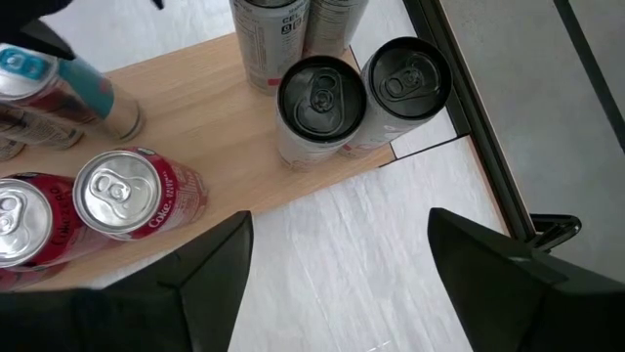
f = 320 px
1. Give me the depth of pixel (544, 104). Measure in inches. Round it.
53 in.
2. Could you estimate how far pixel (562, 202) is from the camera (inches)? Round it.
51 in.
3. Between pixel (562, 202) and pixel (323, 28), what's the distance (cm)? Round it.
149 cm.
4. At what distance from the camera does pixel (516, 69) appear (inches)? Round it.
53 in.
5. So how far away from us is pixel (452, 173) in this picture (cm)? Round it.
40 cm.
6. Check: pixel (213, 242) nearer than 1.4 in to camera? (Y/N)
N.
